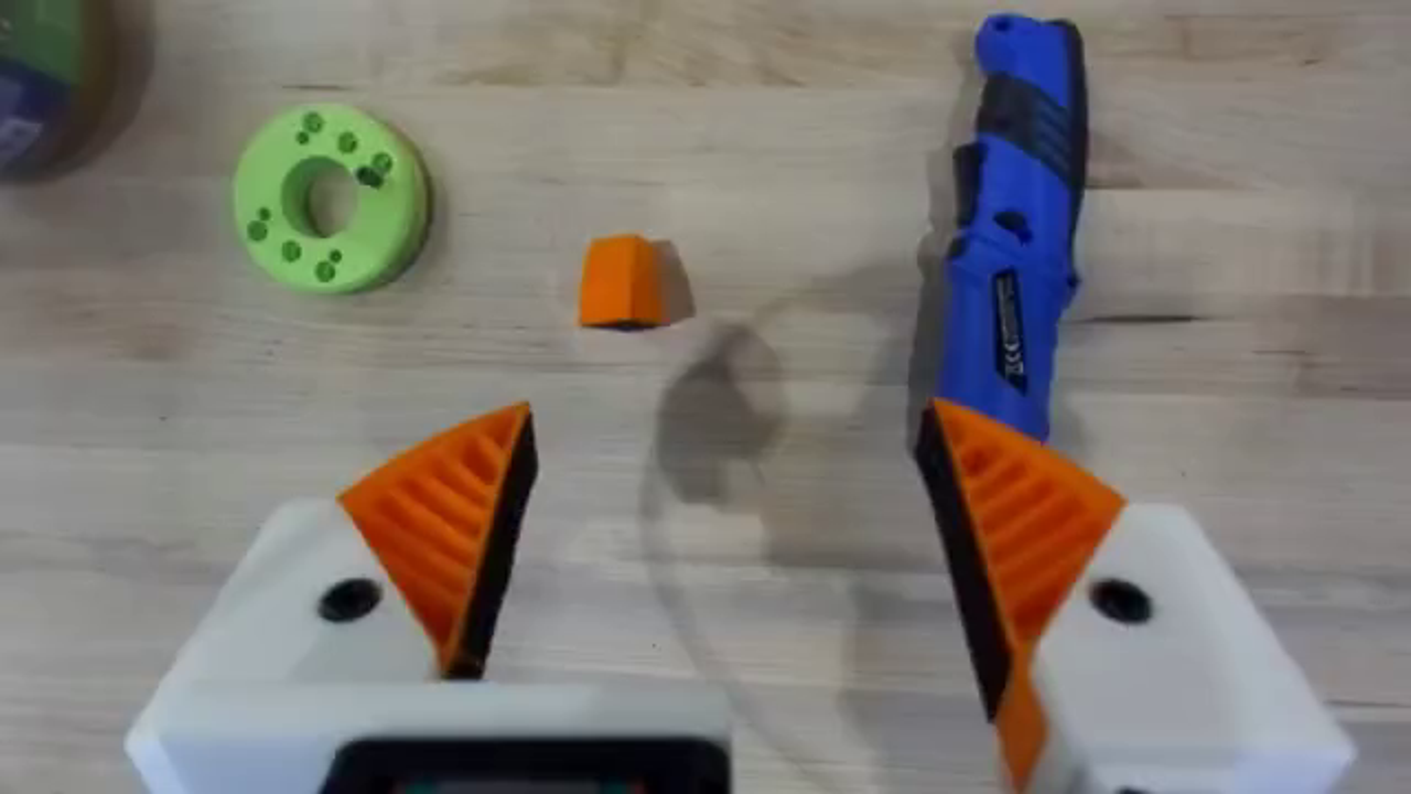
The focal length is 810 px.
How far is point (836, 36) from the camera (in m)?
0.369
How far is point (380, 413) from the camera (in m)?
0.397
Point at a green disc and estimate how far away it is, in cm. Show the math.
Pixel: (325, 135)
Endpoints: (234, 198), (428, 198)
Apparent span = 428 - 234 = 194 px
Actual span ≈ 9.0 cm
Distance from the camera = focal length * actual span / apparent span = 810 * 9.0 / 194 = 37.6 cm
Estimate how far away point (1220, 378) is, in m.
0.363
